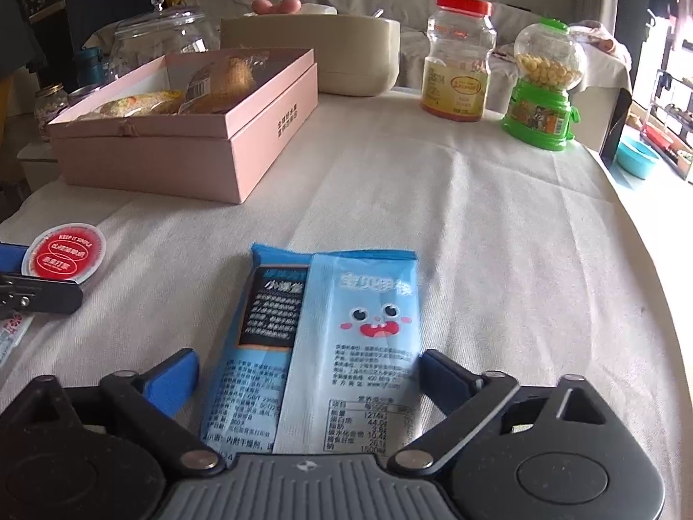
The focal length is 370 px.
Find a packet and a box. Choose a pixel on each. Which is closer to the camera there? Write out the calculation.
Packet: at (335, 318), depth ≈ 15.6 cm
Box: at (210, 157), depth ≈ 23.0 cm
Depths: 15.6 < 23.0
Answer: packet
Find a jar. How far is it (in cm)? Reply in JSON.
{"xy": [461, 31], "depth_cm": 31.1}
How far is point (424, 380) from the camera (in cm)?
13.1
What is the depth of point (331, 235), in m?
0.224
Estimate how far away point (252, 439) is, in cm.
11.7
